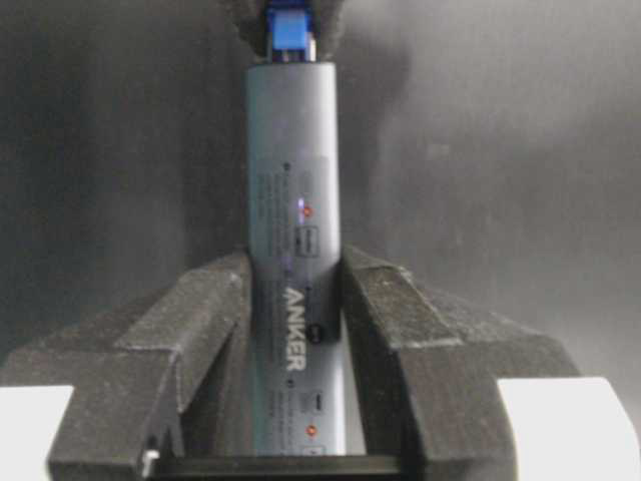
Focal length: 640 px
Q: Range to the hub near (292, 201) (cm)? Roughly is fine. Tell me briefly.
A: Relative to the camera, the hub near (292, 201) sits at a depth of 15cm.
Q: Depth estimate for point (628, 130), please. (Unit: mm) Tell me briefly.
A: Point (628, 130) is at a depth of 185mm.
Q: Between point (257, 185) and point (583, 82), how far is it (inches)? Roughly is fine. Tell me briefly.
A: As the crow flies, point (583, 82) to point (257, 185) is 4in.
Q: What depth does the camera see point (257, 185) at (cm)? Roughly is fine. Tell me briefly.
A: The distance from the camera to point (257, 185) is 15cm.
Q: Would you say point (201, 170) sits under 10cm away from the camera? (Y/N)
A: N
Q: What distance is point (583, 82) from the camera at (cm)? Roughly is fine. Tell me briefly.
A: The distance from the camera to point (583, 82) is 18cm.
